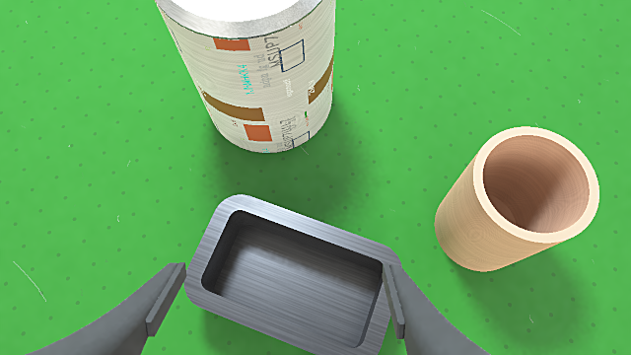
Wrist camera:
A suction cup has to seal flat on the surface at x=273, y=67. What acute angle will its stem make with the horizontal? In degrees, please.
0

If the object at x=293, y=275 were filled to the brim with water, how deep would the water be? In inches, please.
1

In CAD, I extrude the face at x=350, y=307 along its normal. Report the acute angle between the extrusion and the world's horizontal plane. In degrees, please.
90

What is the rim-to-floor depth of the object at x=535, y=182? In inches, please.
3

